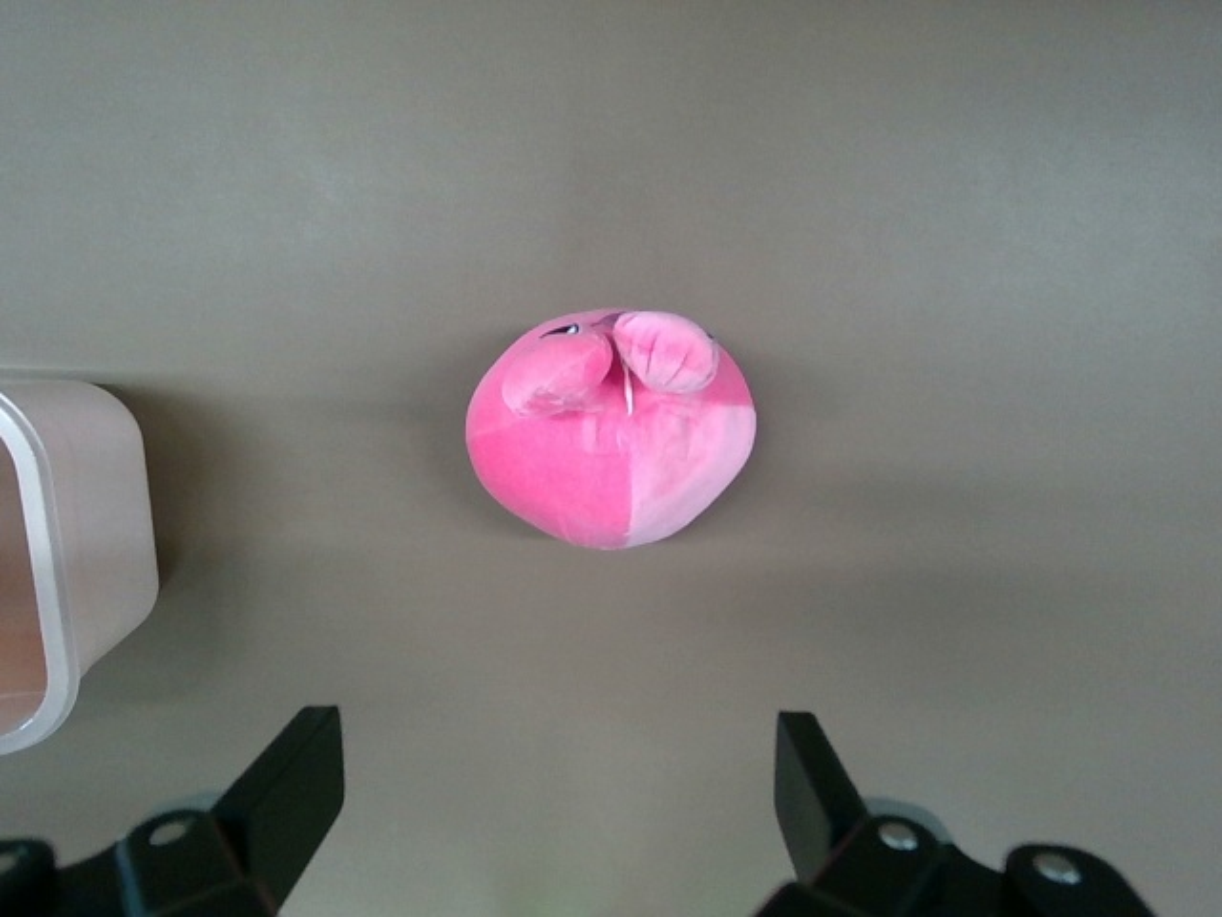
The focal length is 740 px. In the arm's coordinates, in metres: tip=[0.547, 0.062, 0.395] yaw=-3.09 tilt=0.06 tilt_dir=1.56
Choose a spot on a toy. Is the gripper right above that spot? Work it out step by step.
Toy: pixel (611, 440)
Going straight down, the gripper lands at: (593, 486)
Error right in the image ≈ 0.010 m
Error up in the image ≈ 0.027 m
Image right, in the arm's axes = (cos(yaw), sin(yaw)) = (cos(-3.09), sin(-3.09)) = (-0.999, -0.052)
Image up, in the arm's axes = (-sin(yaw), cos(yaw)) = (0.052, -0.999)
Move = error right · image right + error up · image up = 0.010 · (-0.999, -0.052) + 0.027 · (0.052, -0.999) = (-0.009, -0.027) m
New position = tip + move = (0.547, 0.062) + (-0.009, -0.027) = (0.538, 0.035) m
Distance to move = √((-0.009)² + (-0.027)²) = 0.028 m
Lined up (within 0.02 m)? 0.028 ≥ 0.02, so no
